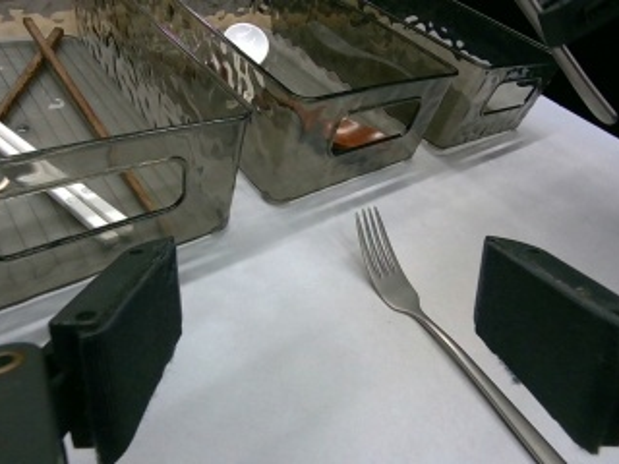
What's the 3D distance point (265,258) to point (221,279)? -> ~3.0 centimeters.
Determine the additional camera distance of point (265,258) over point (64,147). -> ~9.0 centimeters.
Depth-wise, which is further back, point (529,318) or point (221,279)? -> Point (221,279).
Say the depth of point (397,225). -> ~28.5 centimeters.
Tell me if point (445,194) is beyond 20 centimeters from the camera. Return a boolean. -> True
